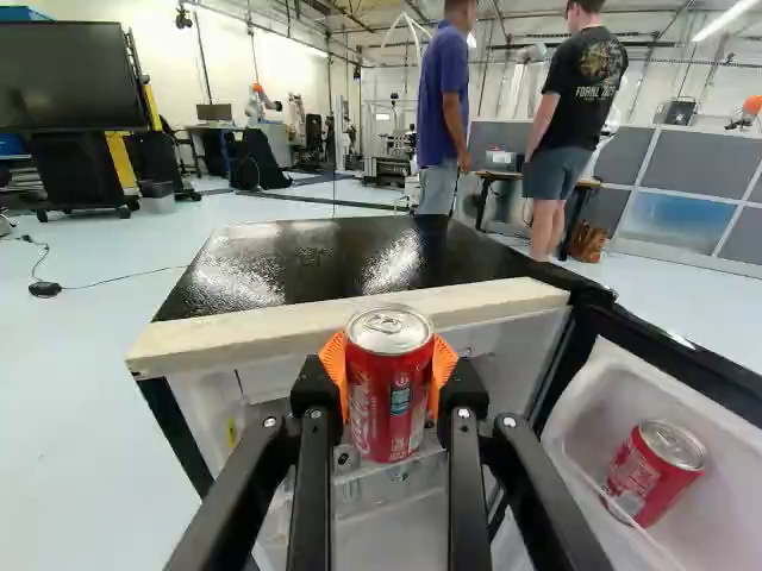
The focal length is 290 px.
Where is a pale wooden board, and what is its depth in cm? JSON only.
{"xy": [197, 344], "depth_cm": 22.6}
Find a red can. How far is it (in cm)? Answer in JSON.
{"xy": [403, 375], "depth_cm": 15.8}
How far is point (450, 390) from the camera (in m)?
0.14
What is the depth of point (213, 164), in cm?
625.1
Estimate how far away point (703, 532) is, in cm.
24.6
